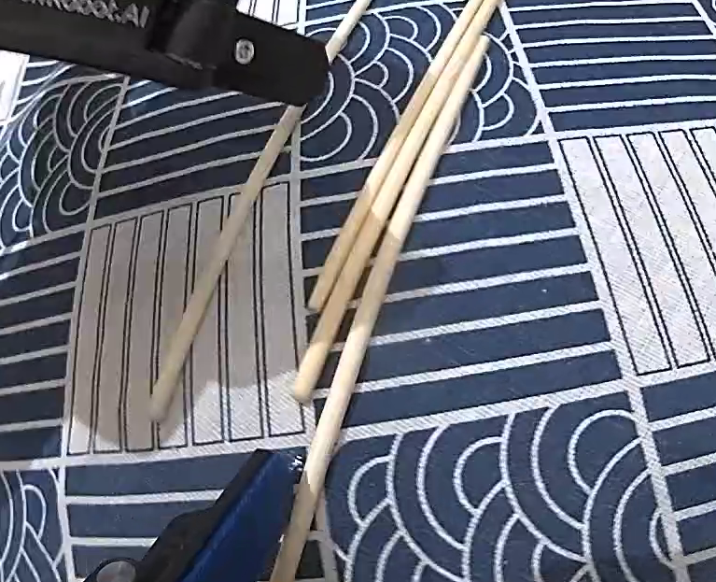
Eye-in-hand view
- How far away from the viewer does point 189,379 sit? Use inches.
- about 5.6in
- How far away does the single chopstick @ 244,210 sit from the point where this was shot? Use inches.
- about 6.4in
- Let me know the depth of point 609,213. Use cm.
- about 13.8cm
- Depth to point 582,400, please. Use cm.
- about 11.8cm
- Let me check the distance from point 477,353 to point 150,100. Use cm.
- about 15.2cm
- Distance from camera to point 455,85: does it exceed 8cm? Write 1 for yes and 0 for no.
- 1
